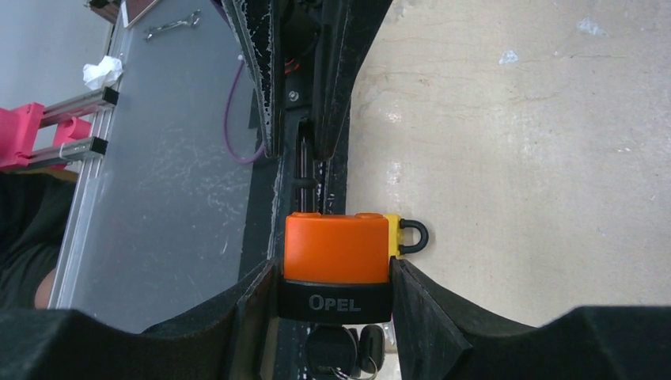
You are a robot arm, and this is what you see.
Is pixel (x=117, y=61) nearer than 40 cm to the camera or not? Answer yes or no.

No.

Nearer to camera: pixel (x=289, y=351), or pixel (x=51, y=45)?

pixel (x=289, y=351)

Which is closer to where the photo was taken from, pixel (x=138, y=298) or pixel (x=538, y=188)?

pixel (x=538, y=188)

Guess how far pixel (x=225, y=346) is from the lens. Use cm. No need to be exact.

8

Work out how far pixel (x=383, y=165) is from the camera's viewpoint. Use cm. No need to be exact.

39

